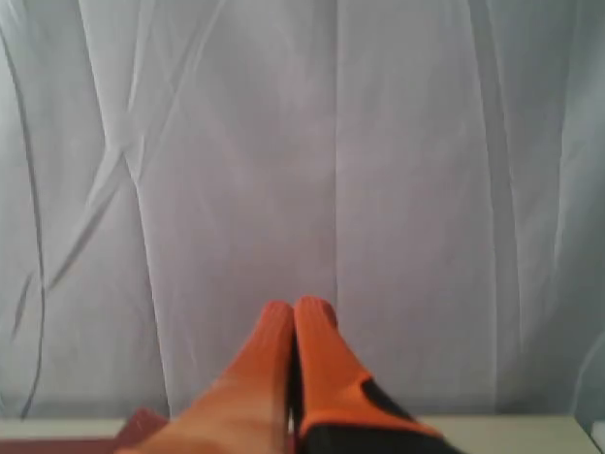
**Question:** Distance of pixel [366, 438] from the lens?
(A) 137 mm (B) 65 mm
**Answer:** (B)

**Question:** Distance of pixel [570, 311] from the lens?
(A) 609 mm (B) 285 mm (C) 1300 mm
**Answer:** (A)

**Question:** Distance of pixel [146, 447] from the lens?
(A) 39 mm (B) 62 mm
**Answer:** (B)

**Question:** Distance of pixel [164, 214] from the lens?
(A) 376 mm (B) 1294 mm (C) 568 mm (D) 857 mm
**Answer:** (C)

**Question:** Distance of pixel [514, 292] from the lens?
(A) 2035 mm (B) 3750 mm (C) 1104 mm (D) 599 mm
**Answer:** (D)

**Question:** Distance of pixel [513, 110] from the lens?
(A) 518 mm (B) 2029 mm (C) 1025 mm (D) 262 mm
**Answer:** (A)

